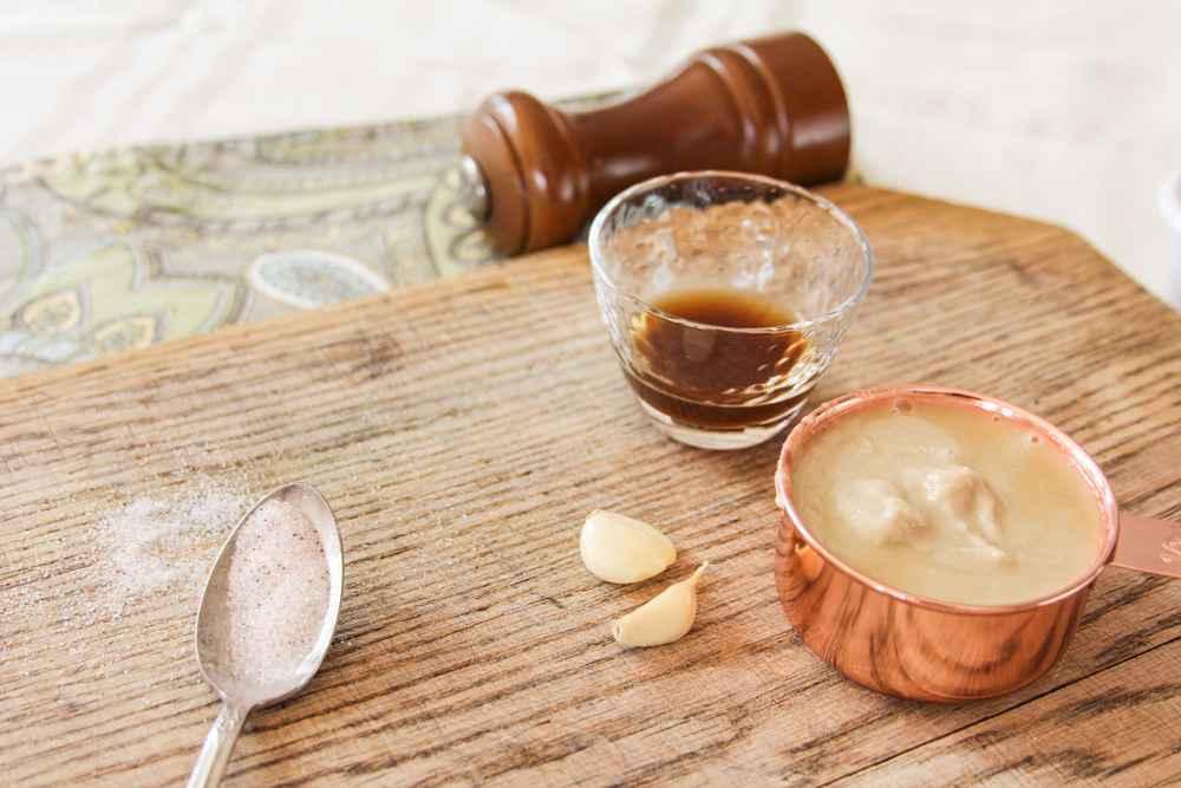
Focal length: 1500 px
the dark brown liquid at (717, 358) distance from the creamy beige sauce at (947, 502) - 8cm
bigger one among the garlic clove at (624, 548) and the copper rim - the copper rim
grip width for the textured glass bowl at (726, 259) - 8cm
